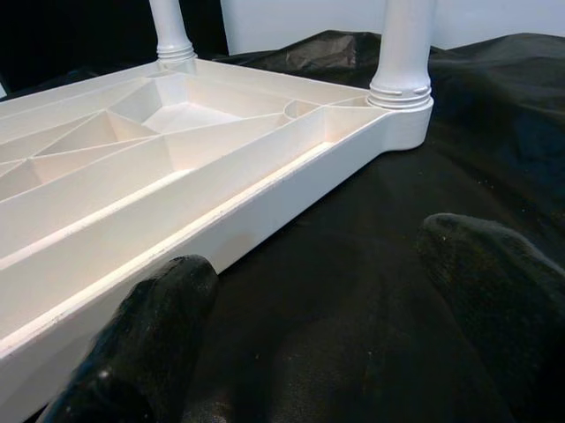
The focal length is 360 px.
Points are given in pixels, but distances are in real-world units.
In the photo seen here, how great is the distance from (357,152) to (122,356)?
0.19m

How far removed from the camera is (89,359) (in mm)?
60

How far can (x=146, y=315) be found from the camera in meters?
0.07

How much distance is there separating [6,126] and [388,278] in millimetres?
302

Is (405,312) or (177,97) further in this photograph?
(177,97)

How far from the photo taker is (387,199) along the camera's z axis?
8.84 inches

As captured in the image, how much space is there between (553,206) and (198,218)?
7.82 inches

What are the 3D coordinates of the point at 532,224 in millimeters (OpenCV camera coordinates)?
(139, 9, 197)

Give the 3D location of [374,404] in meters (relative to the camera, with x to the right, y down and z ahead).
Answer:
(0.033, 0.070, 0.127)

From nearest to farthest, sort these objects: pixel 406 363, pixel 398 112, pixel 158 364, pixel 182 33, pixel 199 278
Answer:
pixel 158 364 < pixel 199 278 < pixel 406 363 < pixel 398 112 < pixel 182 33

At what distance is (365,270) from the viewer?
0.18m

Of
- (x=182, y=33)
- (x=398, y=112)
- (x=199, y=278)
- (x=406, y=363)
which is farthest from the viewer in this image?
(x=182, y=33)

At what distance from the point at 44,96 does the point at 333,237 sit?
0.29 m

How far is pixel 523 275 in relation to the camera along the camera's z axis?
2.66 inches

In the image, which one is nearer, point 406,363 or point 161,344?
point 161,344

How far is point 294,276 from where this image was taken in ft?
0.58

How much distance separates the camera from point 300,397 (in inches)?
5.09

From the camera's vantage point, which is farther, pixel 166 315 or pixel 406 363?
pixel 406 363

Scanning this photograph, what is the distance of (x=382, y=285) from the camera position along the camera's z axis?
0.17m

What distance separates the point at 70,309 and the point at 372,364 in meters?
0.11

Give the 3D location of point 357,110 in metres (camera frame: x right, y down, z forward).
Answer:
(0.052, -0.067, 0.246)

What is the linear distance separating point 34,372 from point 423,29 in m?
0.26

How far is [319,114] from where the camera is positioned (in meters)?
0.24
